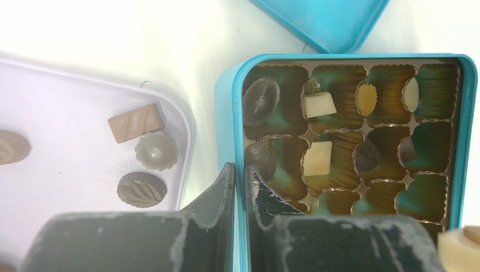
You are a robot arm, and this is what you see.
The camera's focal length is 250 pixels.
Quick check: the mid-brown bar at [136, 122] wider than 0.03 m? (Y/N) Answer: N
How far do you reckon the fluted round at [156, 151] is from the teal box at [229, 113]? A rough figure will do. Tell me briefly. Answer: Straight line: 0.07 m.
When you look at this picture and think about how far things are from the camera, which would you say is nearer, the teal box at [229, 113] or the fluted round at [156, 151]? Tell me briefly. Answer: The teal box, by the look of it.
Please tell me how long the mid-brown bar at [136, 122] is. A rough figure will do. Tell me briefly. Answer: Roughly 0.04 m.
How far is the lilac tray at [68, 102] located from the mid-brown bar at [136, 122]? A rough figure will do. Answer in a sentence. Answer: It comes to 0.05 m.
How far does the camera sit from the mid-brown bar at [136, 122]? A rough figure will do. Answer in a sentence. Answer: Its depth is about 0.17 m.
